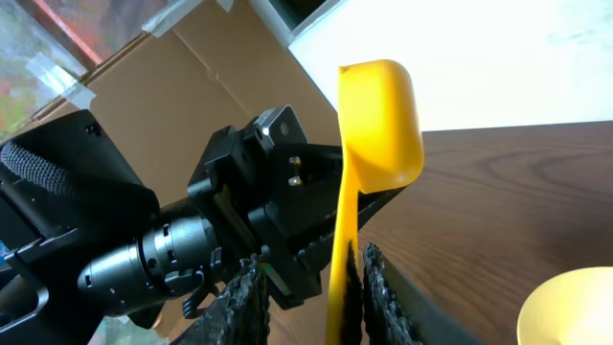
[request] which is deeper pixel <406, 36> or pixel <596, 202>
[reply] Pixel <406, 36>.
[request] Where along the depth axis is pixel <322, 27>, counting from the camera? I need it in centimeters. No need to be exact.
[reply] 75 cm.
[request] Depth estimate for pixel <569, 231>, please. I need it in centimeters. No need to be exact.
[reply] 36 cm.
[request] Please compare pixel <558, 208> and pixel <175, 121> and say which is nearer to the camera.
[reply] Pixel <558, 208>.
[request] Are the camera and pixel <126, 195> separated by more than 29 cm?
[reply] No.
